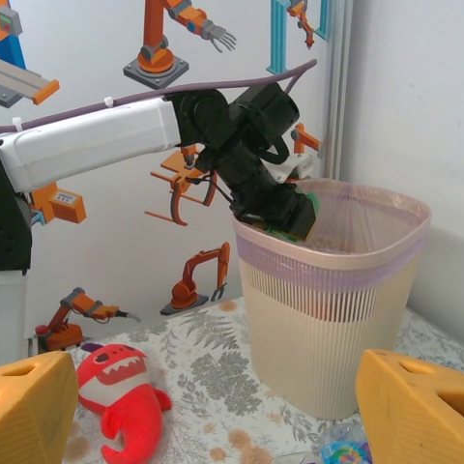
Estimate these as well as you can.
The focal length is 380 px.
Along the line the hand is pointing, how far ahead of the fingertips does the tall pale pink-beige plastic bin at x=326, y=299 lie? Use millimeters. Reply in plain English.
The tall pale pink-beige plastic bin at x=326, y=299 lies ahead of the gripper tips, along the gripper axis, by 317 mm.
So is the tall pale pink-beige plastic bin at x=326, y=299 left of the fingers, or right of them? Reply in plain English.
To grasp the tall pale pink-beige plastic bin at x=326, y=299, the jaws have to slide right.
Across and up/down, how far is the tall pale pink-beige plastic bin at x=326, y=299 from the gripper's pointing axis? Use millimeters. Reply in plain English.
The alignment correction needed for the tall pale pink-beige plastic bin at x=326, y=299 in gripper coordinates is 138 mm right and 212 mm down.
